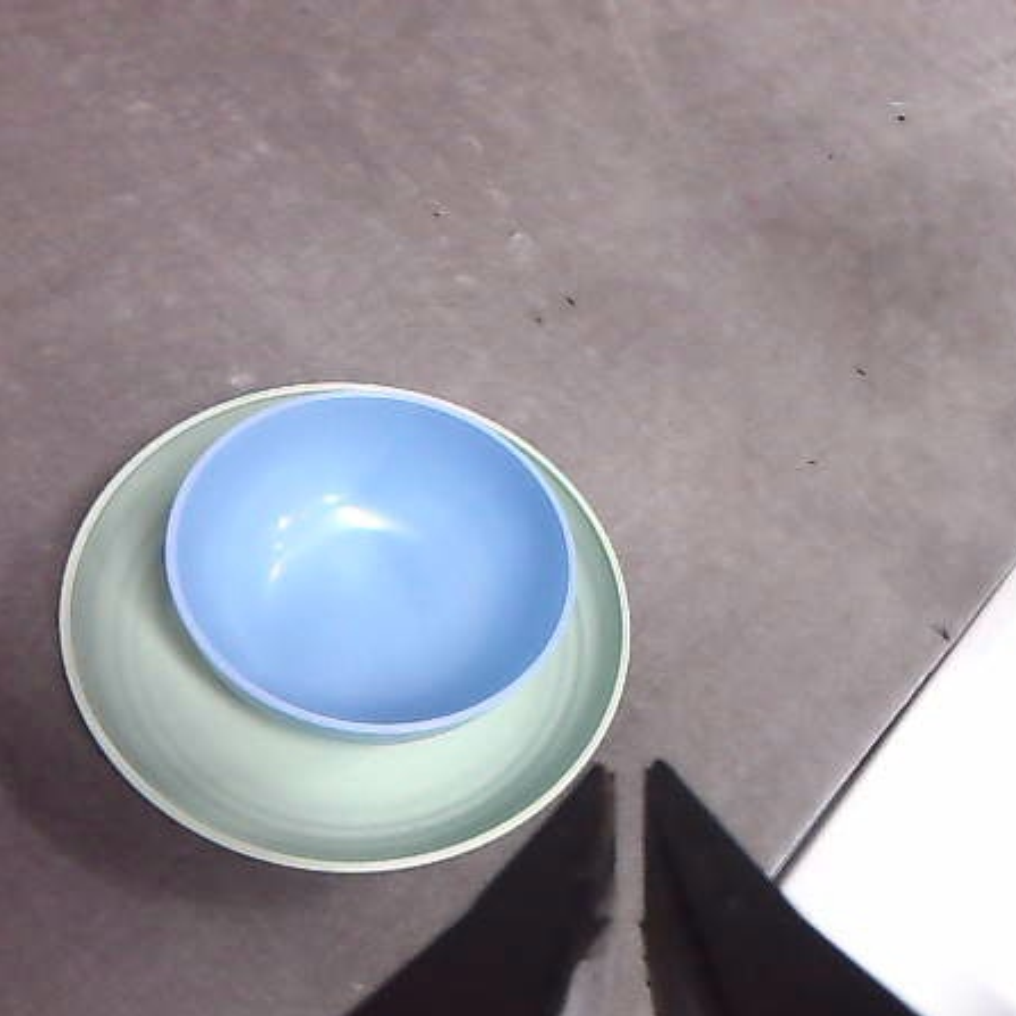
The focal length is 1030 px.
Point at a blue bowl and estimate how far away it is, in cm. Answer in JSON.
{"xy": [369, 551], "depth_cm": 41.7}
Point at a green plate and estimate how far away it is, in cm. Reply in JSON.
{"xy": [278, 789], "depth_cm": 35.1}
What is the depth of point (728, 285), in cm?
57.8
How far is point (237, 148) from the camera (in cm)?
51.4
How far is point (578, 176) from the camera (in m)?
0.585
